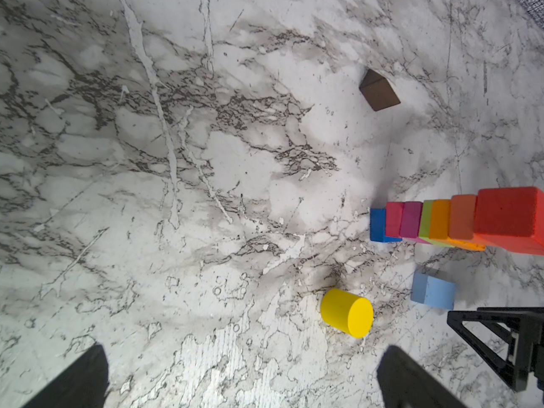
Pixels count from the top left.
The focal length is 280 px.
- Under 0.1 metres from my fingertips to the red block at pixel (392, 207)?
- No
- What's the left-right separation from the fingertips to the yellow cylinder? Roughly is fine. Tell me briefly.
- 0.08 metres to the right, approximately.
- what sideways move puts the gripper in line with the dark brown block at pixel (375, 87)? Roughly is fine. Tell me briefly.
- Estimate: 0.12 metres to the right.
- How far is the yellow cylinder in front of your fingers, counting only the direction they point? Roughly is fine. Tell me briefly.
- The yellow cylinder: 0.10 metres.
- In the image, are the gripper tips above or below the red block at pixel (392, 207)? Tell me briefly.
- In the image, the gripper tips are below the red block at pixel (392, 207).
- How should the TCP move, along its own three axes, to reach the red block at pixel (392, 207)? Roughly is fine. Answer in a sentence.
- The fingertips will meet the red block at pixel (392, 207) after a gripper-frame move of 0.14 metres to the right, 0.03 metres down and 0.16 metres forward.
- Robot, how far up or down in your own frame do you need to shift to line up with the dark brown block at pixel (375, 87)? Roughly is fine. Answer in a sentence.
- You need 0.06 metres up.
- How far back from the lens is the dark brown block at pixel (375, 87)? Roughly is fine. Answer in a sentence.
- The dark brown block at pixel (375, 87) sits about 0.26 metres away.
